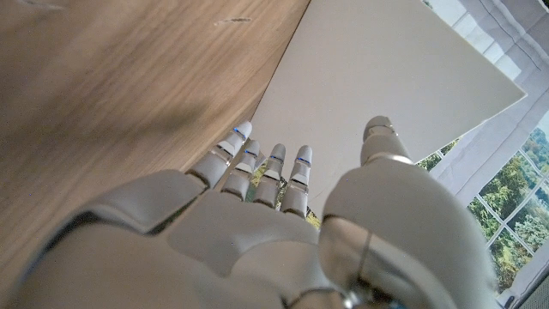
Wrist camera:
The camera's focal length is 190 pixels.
Can you tell me whether the surface at column 262, row 148 or the surface at column 143, row 143 is closer to the camera? Reply in plain English. Looking at the surface at column 262, row 148 and the surface at column 143, row 143, the camera sits closer to the surface at column 143, row 143.
Compare the surface at column 85, row 106 with the surface at column 310, row 15: which one is closer to the camera? Reply in plain English. Between the surface at column 85, row 106 and the surface at column 310, row 15, the one that comes first in depth is the surface at column 85, row 106.
Which has the larger depth value, the surface at column 165, row 99 or the surface at column 408, row 104? Reply in plain English. In terms of distance to the camera, between the surface at column 165, row 99 and the surface at column 408, row 104 the larger belongs to the surface at column 408, row 104.
What's the as-the-crow-flies distance from the surface at column 310, row 15 to the surface at column 165, row 99? Reply in plain English. Measured point to point, the surface at column 310, row 15 and the surface at column 165, row 99 are 17.3 cm apart.
How far is the surface at column 85, row 106 from the surface at column 69, row 140? Reply in plain English. The surface at column 85, row 106 and the surface at column 69, row 140 sit about 2.7 cm from each other.
how far is the surface at column 262, row 148 from the surface at column 408, row 104 in real life
Reply in plain English. The 3D distance between the surface at column 408, row 104 and the surface at column 262, row 148 comes to 21.3 cm.
